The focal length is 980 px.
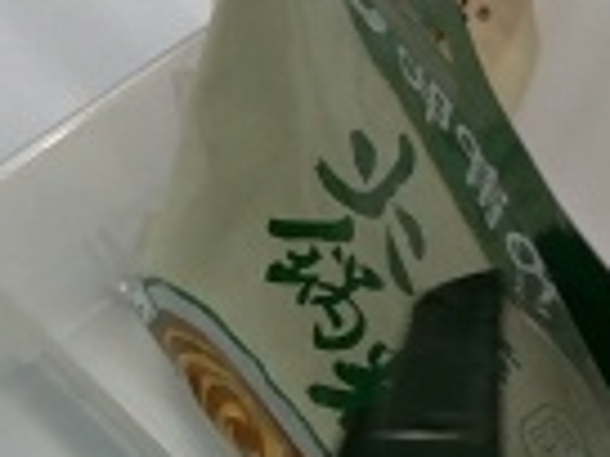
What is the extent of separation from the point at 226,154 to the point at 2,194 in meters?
0.06

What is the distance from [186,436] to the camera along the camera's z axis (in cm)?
22.9

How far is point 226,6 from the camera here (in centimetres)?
14.3

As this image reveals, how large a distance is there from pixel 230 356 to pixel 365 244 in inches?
1.81

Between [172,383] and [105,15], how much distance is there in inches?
3.93

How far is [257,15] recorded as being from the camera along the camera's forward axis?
13.4 cm

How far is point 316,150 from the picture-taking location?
142 mm

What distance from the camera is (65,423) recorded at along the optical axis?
231 millimetres

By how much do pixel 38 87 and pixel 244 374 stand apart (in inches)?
4.82

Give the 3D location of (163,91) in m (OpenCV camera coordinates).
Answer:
(-0.027, -0.027, 0.212)

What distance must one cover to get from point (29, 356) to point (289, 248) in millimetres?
104

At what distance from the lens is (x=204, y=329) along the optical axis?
0.579 feet

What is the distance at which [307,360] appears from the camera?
0.520ft

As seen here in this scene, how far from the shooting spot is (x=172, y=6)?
0.27 meters

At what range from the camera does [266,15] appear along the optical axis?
0.13 metres

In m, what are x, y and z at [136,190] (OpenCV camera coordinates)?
(-0.034, -0.008, 0.227)

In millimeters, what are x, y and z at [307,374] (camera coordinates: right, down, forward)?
(1, 23, 159)
